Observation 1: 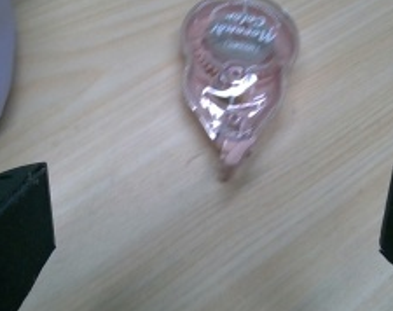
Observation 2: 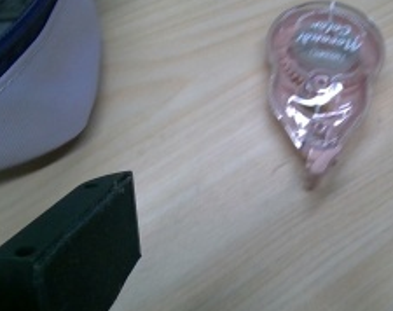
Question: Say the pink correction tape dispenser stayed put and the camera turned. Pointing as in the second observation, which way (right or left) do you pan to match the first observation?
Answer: right

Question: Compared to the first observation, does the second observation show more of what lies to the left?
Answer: yes

